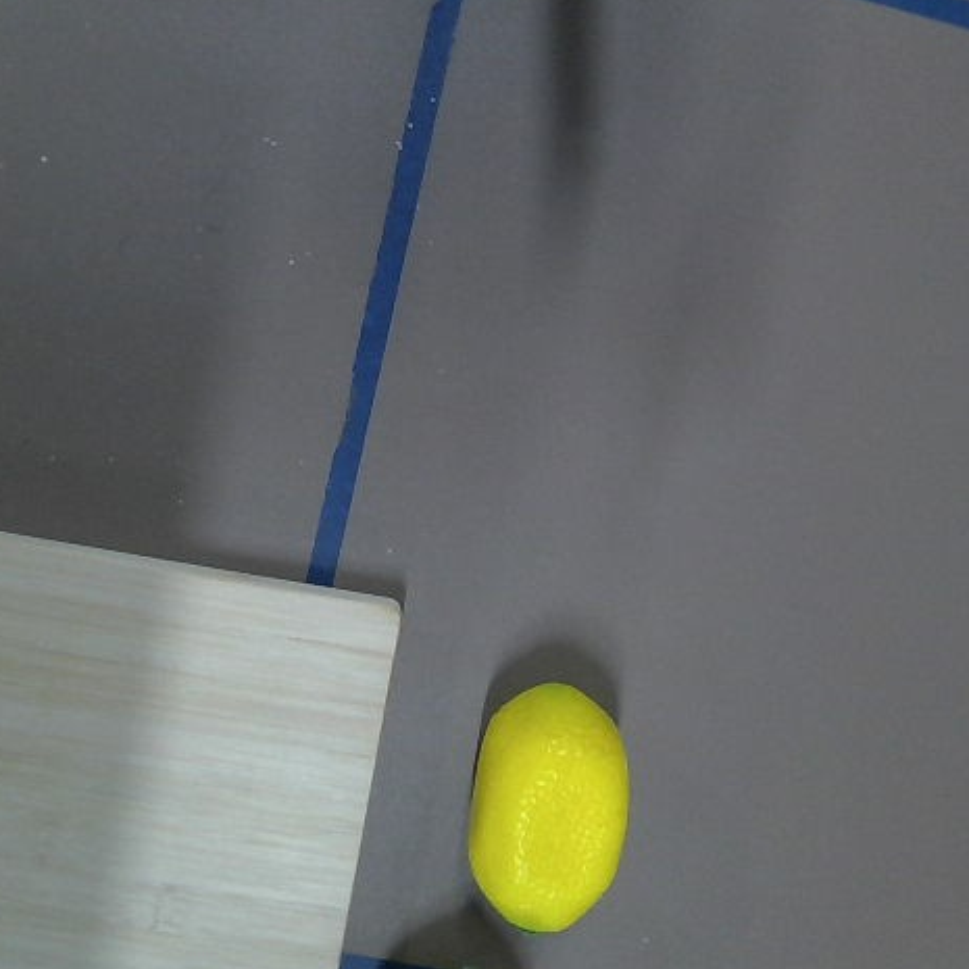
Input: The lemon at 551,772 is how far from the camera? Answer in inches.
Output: around 12.7 in
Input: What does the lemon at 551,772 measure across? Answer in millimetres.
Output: around 52 mm
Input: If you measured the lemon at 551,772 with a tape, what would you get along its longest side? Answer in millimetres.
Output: around 83 mm
